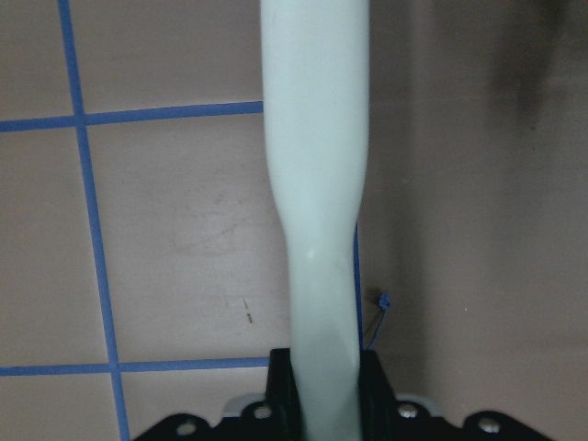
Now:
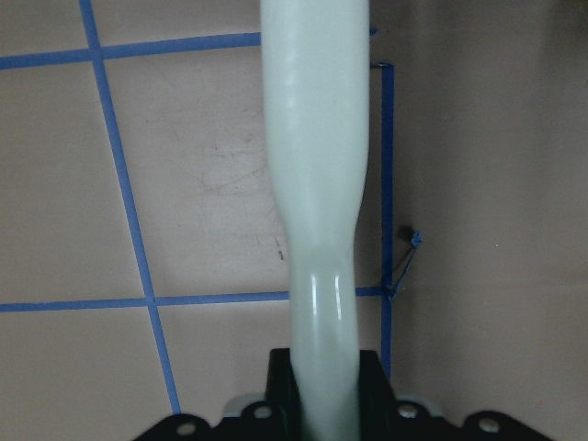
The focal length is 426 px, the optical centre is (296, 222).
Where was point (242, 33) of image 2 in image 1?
[214, 104]
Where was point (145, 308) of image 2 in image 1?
[108, 375]
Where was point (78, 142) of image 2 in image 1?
[55, 202]
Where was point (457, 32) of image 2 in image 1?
[410, 105]
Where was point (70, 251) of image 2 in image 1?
[35, 311]
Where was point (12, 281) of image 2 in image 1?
out of view
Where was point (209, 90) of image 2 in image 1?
[183, 154]
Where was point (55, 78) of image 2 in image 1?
[40, 142]
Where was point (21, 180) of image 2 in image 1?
out of view
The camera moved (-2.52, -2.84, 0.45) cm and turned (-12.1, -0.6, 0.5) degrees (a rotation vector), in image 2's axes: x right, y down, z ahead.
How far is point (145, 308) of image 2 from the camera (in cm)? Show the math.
Same point in image 1: (108, 375)
Lens distortion: small
Corrected for the turn = (108, 375) rotated by (12.1, 0.6, -0.5) degrees = (124, 280)
Shift in y = 280 − 308 = -28 px
Pixels from centre = 280 − 222 = 58 px
Depth = (focal length × move down − pixels from centre × move ahead) ÷ shift = (426 × (-2.84) − 58 × 0.45) ÷ (-28) = (-1209.84 − 26.1) ÷ (-28) = -1235.94 ÷ (-28) = 44.1 cm
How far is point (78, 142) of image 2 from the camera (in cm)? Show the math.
Same point in image 1: (55, 202)
Lens distortion: small
Corrected for the turn = (55, 202) rotated by (12.1, 0.6, -0.5) degrees = (53, 112)
Shift in y = 112 − 142 = -30 px
Pixels from centre = 112 − 222 = -110 px
Depth = (focal length × move down − pixels from centre × move ahead) ÷ shift = (426 × (-2.84) − (-110) × 0.45) ÷ (-30) = (-1209.84 − (-49.5)) ÷ (-30) = -1160.34 ÷ (-30) = 38.7 cm
